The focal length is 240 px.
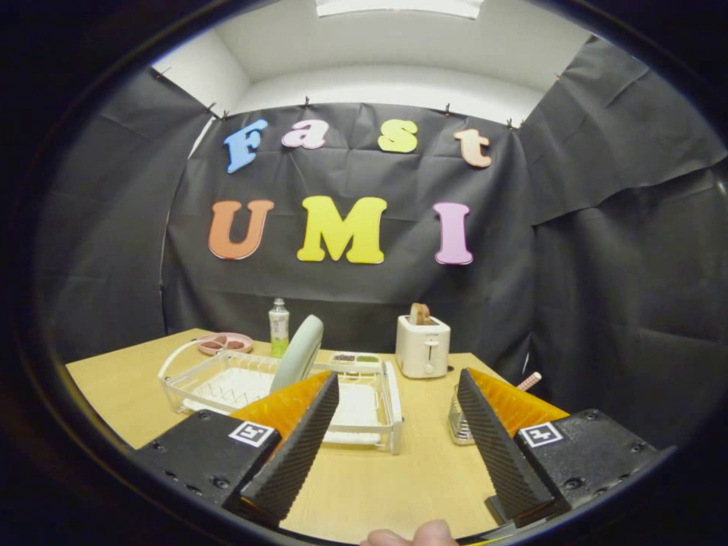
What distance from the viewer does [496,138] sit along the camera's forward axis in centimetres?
97.8

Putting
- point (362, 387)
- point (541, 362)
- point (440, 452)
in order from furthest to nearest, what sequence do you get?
point (541, 362) → point (362, 387) → point (440, 452)

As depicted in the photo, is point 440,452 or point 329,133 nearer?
point 440,452

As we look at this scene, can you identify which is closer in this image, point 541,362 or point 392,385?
point 392,385

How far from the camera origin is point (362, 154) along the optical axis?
3.192ft

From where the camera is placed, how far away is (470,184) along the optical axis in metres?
0.974

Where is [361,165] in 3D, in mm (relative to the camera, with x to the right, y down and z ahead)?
(-28, -533, 969)

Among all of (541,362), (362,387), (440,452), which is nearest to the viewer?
(440,452)

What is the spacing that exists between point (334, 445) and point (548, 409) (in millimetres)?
335

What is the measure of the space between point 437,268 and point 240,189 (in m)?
0.963

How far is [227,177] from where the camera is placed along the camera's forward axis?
954mm

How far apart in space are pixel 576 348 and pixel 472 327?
18.09 inches

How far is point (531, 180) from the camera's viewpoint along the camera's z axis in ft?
2.992

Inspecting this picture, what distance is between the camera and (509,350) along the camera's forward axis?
2.949 ft

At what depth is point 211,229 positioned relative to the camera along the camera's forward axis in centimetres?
93.7

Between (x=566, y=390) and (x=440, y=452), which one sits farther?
(x=566, y=390)

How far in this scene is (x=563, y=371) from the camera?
1.992 ft

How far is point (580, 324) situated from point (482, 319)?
42.8 cm

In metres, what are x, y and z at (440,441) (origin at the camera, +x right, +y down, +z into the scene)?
(0.106, 0.305, 0.280)

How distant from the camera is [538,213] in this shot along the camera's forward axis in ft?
2.875

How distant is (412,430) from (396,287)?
2.154 ft

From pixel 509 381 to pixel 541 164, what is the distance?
119.7 centimetres

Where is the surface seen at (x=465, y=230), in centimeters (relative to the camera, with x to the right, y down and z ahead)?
(42.0, -20.8, 95.3)
